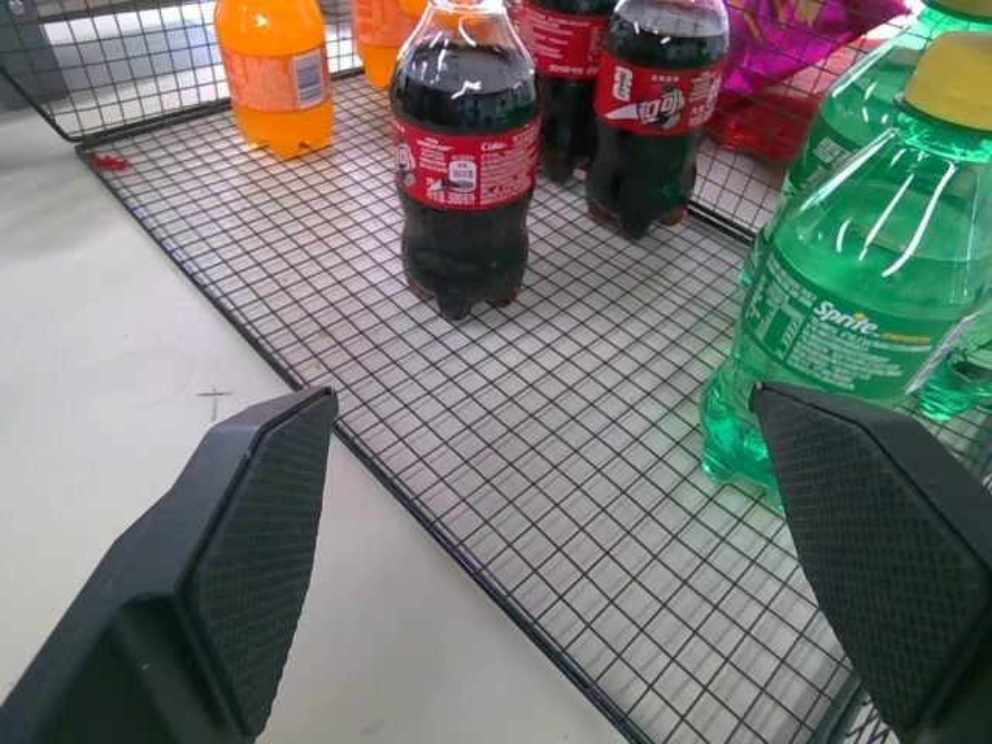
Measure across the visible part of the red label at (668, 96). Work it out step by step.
Real size ≈ 6.0 cm
Opposite edges: (595, 90), (714, 100)
Apparent size = √((714 - 595)² + (100 - 90)²) = 119 px
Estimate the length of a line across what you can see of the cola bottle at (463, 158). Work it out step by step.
Real size ≈ 6.0 cm
Opposite edges: (397, 163), (536, 153)
Apparent size = √((536 - 397)² + (163 - 153)²) = 139 px
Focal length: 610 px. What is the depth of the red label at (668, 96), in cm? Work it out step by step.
Distance from the camera = focal length · real size / apparent size = 610 · 6.0 / 119 = 30.8 cm
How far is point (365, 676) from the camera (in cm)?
19.4
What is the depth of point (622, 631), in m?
0.210
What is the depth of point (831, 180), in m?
0.173
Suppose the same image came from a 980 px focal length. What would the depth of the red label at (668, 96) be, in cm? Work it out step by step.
Distance from the camera = focal length · real size / apparent size = 980 · 6.0 / 119 = 49.4 cm
